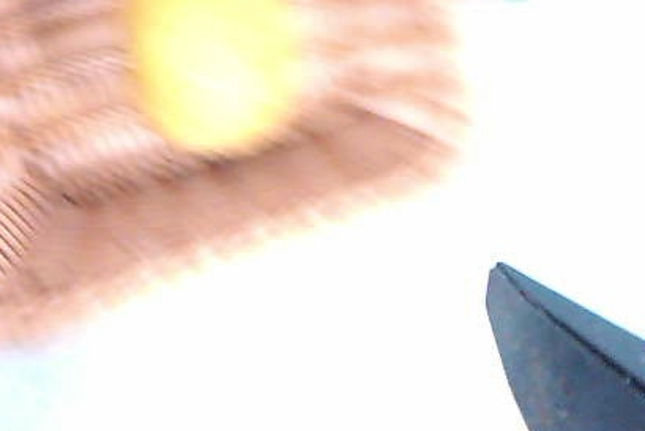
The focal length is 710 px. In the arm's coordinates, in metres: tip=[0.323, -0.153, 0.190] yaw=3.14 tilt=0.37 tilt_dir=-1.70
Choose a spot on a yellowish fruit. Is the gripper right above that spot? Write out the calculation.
Yellowish fruit: pixel (215, 49)
Going straight down, the gripper lands at: (210, 201)
Error right in the picture ≈ 0.001 m
Error up in the picture ≈ 0.052 m
Picture right, in the arm's axes = (cos(yaw), sin(yaw)) = (cos(3.14), sin(3.14)) = (-1.000, 0.002)
Picture up, in the arm's axes = (-sin(yaw), cos(yaw)) = (-0.002, -1.000)
Move = error right × picture right + error up × picture up = 0.001 × (-1.000, 0.002) + 0.052 × (-0.002, -1.000) = (-0.001, -0.052) m
New position = tip + move = (0.323, -0.153) + (-0.001, -0.052) = (0.322, -0.205) m
Length of the move = √((-0.001)² + (-0.052)²) = 0.052 m
Lined up (within 0.02 m)? 0.052 ≥ 0.02, so no
